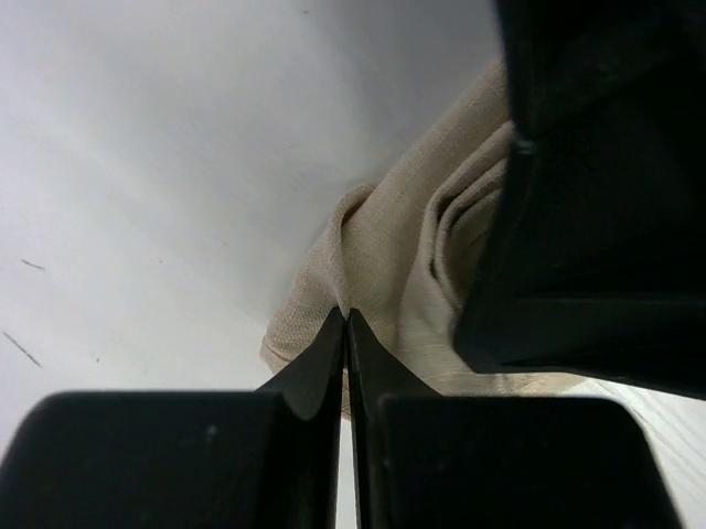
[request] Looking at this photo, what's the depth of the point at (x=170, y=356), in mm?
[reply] 198 mm
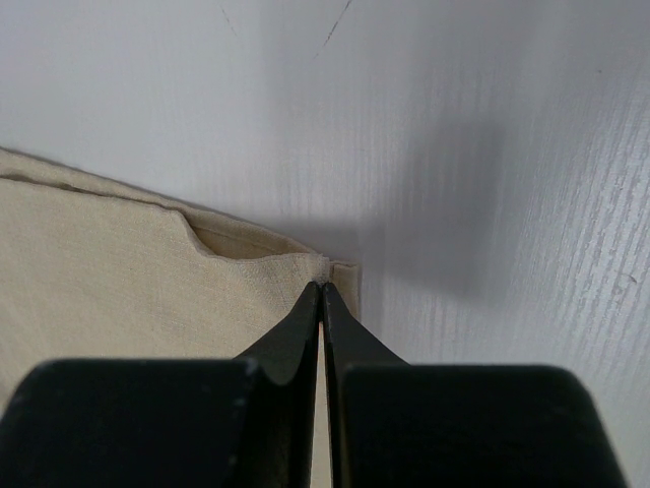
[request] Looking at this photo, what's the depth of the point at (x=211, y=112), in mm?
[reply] 168 mm
